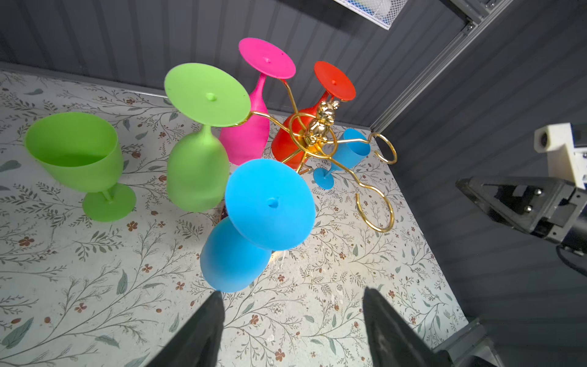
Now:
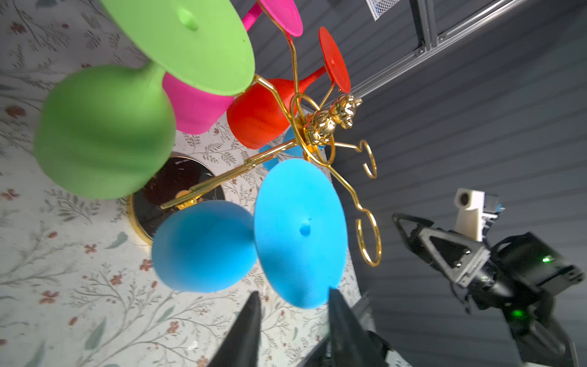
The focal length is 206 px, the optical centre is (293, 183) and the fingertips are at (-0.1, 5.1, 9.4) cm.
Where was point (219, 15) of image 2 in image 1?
[229, 88]
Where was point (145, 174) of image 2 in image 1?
[215, 192]
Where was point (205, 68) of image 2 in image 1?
[218, 117]
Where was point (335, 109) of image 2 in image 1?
[318, 114]
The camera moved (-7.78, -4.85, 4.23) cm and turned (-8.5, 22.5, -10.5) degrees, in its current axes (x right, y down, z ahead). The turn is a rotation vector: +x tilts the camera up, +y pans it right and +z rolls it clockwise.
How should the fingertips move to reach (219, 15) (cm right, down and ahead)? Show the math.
Match in image 1: (229, 88)
Lens distortion: small
Corrected for the turn = (229, 88) rotated by (8.5, -22.5, 10.5) degrees = (139, -4)
Disparity in x = 139 - 219 = -80 px
Pixels from centre = 139 - 293 = -154 px
Depth = (focal length · move right - pixels from centre · move ahead) / disparity = (206 · (-7.78) - (-154) · 4.23) / (-80) = (-1602.68 - (-651.42)) / (-80) = -951.26 / (-80) = 11.9 cm
Right of the camera ≈ -4.3 cm
Down from the camera ≈ -9.1 cm
Offset = (right, down, depth) - fingertips = (-4.3, -9.1, 11.9) - (-0.1, 5.1, 9.4) = (-4.2, -14.2, 2.5) cm
Between the fingers? no
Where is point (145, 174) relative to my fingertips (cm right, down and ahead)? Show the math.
Match in image 1: (215, 192)
Lens distortion: small
Corrected for the turn = (215, 192) rotated by (8.5, -22.5, 10.5) degrees = (101, 132)
Disparity in x = 101 - 145 = -44 px
Pixels from centre = 101 - 293 = -192 px
Depth = (focal length · move right - pixels from centre · move ahead) / disparity = (206 · (-7.78) - (-192) · 4.23) / (-44) = (-1602.68 - (-812.16)) / (-44) = -790.52 / (-44) = 18.0 cm
Right of the camera = (x - centre x) · depth / focal length = (145 - 293) · 18.0 / 206 = -12.9 cm
Down from the camera = (y - centre y) · depth / focal length = (174 - 183) · 18.0 / 206 = -0.8 cm
Offset = (right, down, depth) - fingertips = (-12.9, -0.8, 18.0) - (-0.1, 5.1, 9.4) = (-12.8, -5.9, 8.6) cm
Between the fingers? no
